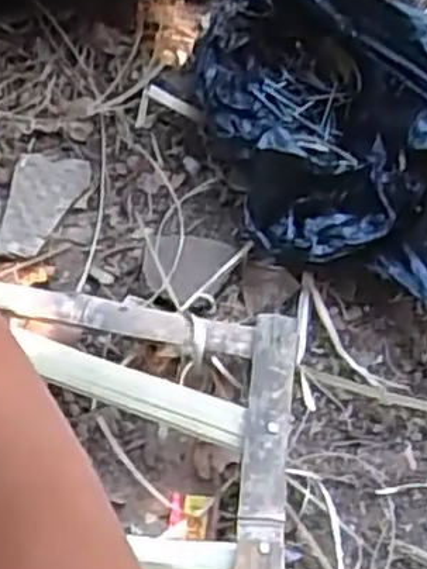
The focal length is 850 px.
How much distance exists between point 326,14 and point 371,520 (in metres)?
0.294

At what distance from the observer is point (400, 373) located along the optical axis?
0.474 m

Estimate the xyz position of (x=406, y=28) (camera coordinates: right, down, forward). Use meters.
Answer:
(0.109, -0.143, 0.482)

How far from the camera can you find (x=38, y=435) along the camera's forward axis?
0.235m

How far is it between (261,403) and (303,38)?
24.5 cm

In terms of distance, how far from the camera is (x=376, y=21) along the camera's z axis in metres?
0.496

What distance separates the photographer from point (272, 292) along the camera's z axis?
0.486m

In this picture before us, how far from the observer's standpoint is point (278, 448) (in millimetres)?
406

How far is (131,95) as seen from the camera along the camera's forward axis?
54.6cm

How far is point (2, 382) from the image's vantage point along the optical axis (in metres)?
0.225

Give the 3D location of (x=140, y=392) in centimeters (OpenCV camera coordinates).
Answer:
(-3.7, 5.5, 43.1)

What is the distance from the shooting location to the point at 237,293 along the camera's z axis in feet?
1.598

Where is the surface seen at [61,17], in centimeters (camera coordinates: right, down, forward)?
(-10.0, -17.4, 56.3)

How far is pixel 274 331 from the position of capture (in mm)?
436

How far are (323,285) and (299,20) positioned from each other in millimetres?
165

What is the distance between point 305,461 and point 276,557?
0.253ft

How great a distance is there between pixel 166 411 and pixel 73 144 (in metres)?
0.192

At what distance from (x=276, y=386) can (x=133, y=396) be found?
0.240 feet
